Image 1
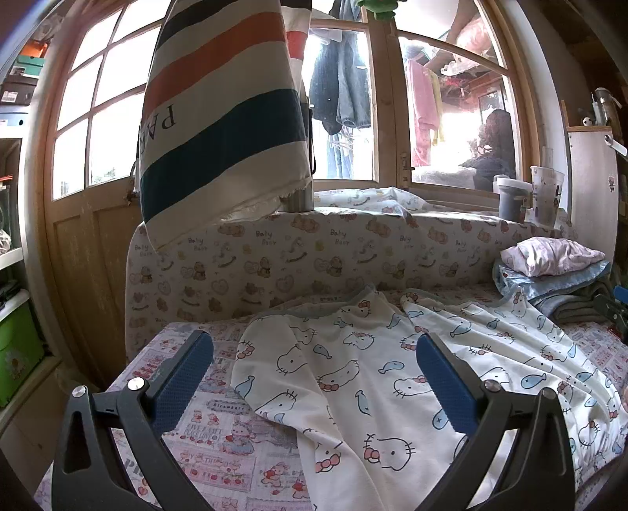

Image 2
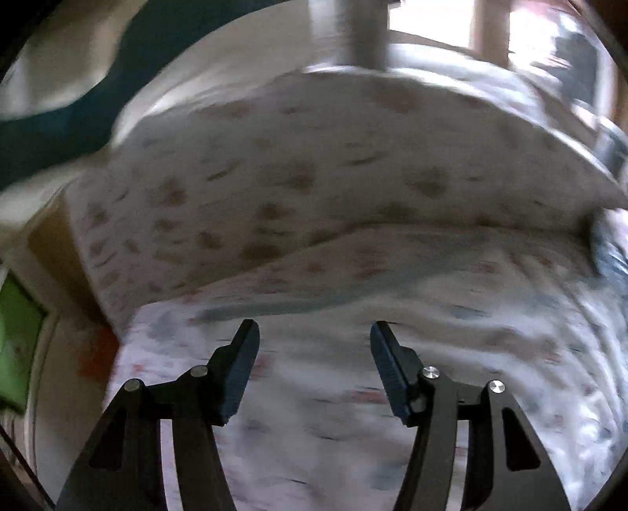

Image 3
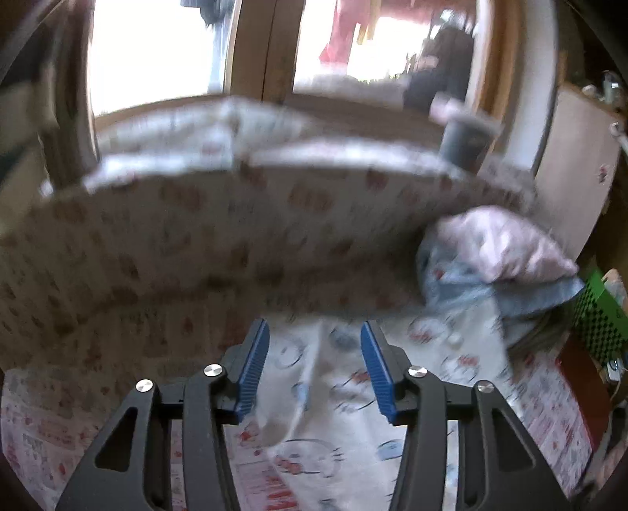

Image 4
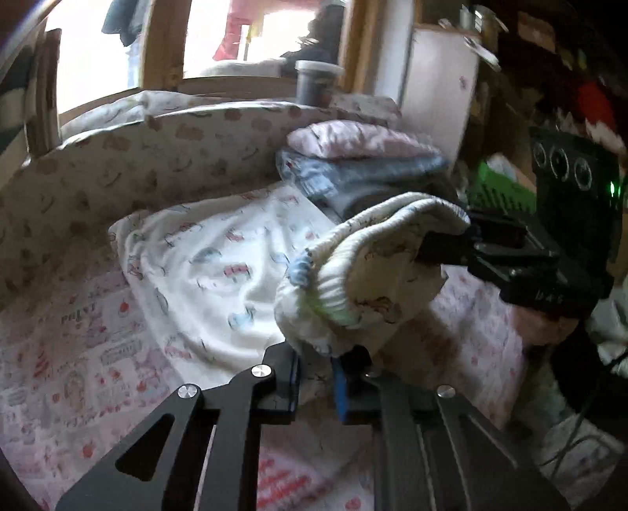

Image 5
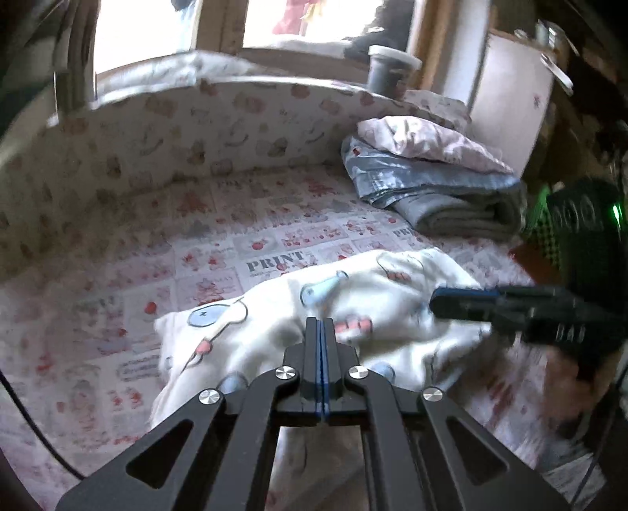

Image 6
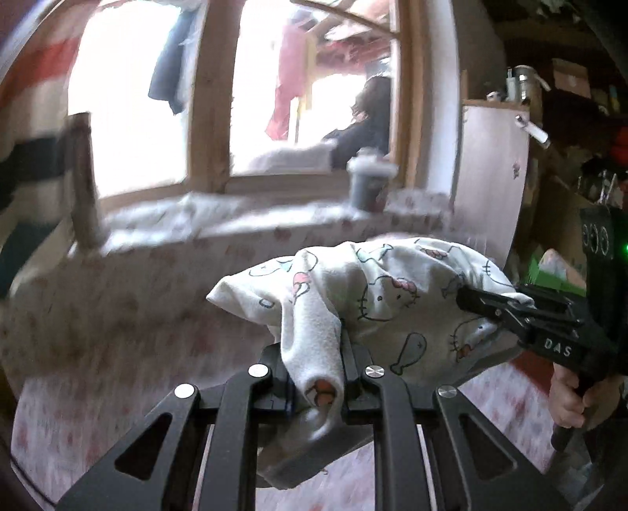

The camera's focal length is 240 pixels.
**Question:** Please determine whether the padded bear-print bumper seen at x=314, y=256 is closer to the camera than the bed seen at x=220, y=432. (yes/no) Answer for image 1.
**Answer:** no

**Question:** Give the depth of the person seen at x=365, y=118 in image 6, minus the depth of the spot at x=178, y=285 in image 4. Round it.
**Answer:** 60 centimetres

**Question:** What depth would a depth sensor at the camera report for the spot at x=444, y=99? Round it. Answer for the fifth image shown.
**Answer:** 42 centimetres

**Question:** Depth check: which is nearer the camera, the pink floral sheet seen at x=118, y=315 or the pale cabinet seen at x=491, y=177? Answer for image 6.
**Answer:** the pink floral sheet

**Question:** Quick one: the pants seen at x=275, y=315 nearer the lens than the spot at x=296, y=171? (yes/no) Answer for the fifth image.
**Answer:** yes

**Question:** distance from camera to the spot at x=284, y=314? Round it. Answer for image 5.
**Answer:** 12 centimetres

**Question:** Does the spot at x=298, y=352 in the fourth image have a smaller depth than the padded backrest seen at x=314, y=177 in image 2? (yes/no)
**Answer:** yes

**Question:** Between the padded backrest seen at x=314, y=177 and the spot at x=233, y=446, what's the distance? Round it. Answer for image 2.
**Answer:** 21 centimetres

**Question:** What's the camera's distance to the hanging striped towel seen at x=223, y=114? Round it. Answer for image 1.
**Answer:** 21 centimetres

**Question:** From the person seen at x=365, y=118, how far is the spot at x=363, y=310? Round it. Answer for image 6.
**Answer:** 89 centimetres

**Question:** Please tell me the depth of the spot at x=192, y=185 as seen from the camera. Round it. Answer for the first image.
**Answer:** 23 centimetres

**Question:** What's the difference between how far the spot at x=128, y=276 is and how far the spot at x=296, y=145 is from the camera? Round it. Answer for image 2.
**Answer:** 11 centimetres

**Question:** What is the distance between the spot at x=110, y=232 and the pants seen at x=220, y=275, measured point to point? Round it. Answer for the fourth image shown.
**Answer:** 15 centimetres

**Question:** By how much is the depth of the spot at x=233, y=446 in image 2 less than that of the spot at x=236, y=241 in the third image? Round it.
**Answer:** 12 centimetres

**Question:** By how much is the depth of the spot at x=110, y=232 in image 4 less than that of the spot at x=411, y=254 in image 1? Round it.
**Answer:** 22 centimetres

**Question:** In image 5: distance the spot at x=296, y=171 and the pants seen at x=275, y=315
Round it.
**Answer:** 29 centimetres

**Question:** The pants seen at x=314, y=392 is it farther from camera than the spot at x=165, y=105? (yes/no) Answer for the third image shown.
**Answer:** no

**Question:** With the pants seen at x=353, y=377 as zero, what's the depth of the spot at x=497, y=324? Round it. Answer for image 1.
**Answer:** 6 centimetres

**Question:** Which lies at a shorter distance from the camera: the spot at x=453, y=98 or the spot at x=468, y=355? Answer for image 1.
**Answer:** the spot at x=468, y=355

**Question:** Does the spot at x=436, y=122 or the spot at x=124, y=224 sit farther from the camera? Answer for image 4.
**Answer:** the spot at x=436, y=122

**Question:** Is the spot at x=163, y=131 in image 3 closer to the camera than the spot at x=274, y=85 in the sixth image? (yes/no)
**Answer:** yes

